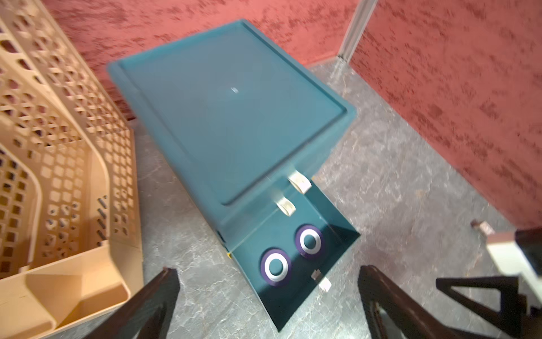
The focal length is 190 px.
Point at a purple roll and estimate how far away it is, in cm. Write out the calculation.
Pixel: (275, 280)
Endpoints: (260, 267), (291, 267)
Apparent span = 291 - 260 = 31 px
Actual span ≈ 5.5 cm
Depth = focal length × actual span / apparent span = 190 × 5.5 / 31 = 33.7 cm
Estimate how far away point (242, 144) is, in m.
0.176
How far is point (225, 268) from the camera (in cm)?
32.6
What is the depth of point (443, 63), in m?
0.479
